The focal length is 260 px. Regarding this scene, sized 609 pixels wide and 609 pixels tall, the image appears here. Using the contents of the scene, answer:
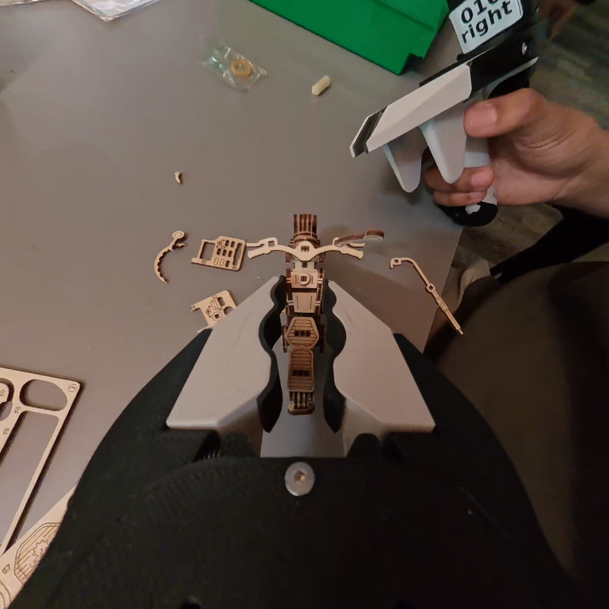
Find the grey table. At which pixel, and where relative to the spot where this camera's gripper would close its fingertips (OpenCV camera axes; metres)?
[99,165], offset (-0.175, -0.105, 0.066)

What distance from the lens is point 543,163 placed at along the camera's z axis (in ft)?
0.62

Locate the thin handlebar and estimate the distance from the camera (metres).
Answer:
(306, 255), 0.135 metres

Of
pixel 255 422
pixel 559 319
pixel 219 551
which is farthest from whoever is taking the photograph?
pixel 559 319

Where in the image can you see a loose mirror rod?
[441,303]

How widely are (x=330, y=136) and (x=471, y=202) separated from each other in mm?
153

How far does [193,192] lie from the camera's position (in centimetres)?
22.3

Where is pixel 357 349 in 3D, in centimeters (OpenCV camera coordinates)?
(1.8, 1.5, 8.6)

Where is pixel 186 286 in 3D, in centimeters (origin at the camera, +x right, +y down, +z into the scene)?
(-9.0, -1.4, 19.6)

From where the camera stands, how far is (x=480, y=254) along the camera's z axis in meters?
1.18

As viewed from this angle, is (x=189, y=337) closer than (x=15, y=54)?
Yes

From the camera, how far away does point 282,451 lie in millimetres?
170

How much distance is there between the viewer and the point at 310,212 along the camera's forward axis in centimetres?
23.4

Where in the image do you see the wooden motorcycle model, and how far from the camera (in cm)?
[302, 316], 14.1 cm

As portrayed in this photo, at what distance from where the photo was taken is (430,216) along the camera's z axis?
25.2cm

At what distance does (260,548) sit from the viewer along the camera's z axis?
42mm

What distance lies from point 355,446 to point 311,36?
445 millimetres

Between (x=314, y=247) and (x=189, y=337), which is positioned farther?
(x=189, y=337)

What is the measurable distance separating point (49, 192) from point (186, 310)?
0.488 ft

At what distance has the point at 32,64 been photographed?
0.789 feet

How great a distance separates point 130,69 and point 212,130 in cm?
11.0
